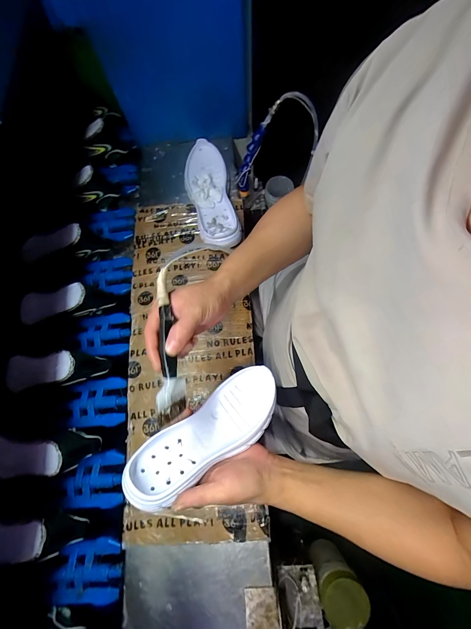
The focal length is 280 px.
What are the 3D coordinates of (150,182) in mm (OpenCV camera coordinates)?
(-210, -325, 687)

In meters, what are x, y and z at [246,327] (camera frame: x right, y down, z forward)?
(0.021, 0.026, 0.555)

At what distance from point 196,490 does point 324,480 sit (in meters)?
0.159

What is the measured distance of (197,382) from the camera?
52.5 cm

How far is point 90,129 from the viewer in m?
0.678

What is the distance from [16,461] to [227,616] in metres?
0.427

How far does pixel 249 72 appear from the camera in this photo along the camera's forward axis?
0.605 meters

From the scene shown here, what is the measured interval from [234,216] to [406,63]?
41.0 cm

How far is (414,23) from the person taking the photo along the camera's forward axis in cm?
21.8

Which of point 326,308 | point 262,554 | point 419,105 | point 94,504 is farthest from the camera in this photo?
point 94,504

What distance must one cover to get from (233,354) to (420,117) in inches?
16.67

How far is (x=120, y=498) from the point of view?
523 mm

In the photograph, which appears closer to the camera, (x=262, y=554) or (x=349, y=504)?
(x=349, y=504)

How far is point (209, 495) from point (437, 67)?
17.38 inches

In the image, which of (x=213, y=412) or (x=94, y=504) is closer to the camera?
(x=213, y=412)

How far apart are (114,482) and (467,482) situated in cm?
54.8

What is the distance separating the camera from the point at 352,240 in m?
0.274

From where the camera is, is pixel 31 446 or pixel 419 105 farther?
pixel 31 446

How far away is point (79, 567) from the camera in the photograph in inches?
18.80

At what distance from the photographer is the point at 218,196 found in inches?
24.77

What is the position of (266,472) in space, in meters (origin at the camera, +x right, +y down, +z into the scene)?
(0.038, 0.196, 0.346)

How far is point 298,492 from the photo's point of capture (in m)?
0.340

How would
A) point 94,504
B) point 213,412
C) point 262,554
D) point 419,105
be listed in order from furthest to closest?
point 94,504
point 262,554
point 213,412
point 419,105
